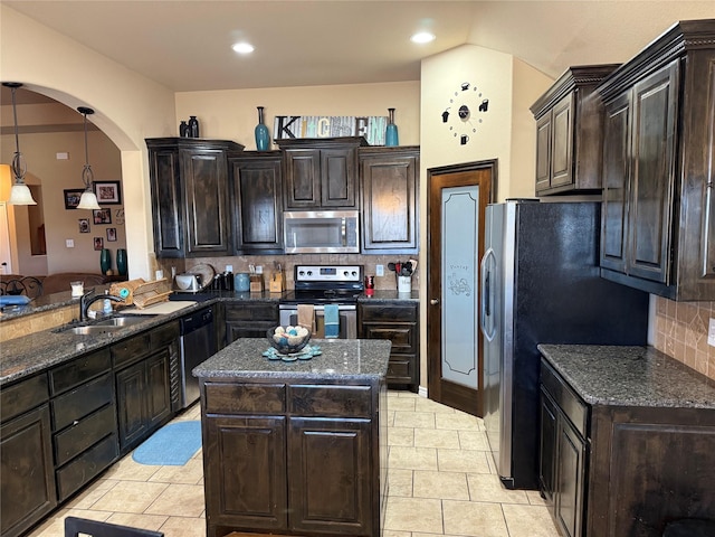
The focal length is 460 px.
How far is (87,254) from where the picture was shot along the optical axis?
22.4 ft

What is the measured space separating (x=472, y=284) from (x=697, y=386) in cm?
199

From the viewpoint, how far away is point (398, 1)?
3037mm

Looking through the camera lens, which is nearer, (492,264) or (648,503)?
(648,503)

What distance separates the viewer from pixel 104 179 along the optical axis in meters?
6.68

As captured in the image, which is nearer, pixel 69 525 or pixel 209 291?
pixel 69 525

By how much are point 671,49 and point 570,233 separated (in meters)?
1.12

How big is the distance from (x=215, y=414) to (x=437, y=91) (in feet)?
10.7

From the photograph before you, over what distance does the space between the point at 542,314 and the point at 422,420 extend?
1.62 metres

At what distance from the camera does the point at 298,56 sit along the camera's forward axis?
4066 mm

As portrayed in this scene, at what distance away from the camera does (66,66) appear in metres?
3.52

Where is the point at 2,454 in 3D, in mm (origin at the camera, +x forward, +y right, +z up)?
(2266, -1760, -923)

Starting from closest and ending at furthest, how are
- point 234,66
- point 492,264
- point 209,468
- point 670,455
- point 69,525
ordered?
1. point 69,525
2. point 670,455
3. point 209,468
4. point 492,264
5. point 234,66

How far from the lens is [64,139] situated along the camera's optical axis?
664cm

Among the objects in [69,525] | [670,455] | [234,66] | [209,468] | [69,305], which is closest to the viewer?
[69,525]

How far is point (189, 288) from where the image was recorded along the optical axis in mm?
4938

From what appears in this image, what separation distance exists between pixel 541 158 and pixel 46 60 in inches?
143

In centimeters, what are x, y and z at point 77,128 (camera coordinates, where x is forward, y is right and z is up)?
(640, -392, 197)

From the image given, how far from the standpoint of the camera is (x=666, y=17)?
2137 millimetres

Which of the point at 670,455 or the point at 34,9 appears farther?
the point at 34,9

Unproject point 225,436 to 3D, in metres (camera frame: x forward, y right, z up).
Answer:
(2.30, -0.67, -0.85)

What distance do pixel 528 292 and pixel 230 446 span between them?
189 centimetres

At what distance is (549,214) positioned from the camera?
8.87ft
